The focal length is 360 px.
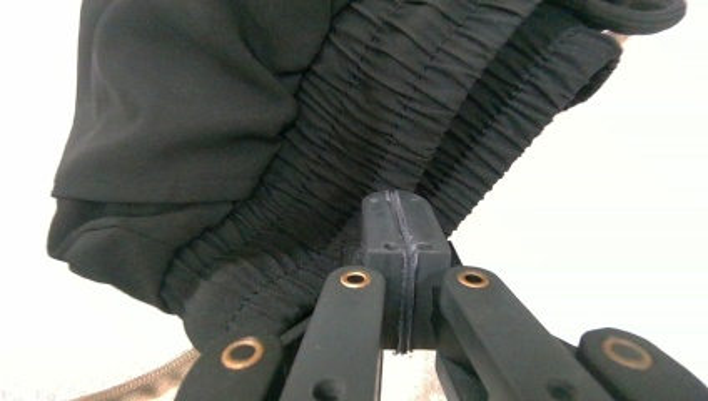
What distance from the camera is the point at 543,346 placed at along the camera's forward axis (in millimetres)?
49

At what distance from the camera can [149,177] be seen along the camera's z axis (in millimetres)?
101

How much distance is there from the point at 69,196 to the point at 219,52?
5.5 cm

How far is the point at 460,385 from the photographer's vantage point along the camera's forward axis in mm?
63

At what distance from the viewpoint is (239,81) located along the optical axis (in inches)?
3.88

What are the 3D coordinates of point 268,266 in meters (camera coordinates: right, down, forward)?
(-0.024, 0.018, 0.100)

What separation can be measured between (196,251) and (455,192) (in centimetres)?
8.2

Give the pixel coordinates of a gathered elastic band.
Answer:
(401, 107)

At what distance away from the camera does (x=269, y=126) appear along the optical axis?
10.2 cm

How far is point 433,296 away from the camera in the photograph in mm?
70

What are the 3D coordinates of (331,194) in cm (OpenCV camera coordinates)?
(-0.6, -0.2, 10.2)

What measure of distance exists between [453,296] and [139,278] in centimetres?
8.7

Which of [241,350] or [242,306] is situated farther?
[242,306]

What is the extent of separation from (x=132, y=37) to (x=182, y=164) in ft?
0.111

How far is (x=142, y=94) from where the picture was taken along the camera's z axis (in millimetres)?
97

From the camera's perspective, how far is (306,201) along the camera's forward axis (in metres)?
0.102

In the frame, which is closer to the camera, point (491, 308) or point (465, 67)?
point (491, 308)

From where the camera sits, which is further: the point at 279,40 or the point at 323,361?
the point at 279,40
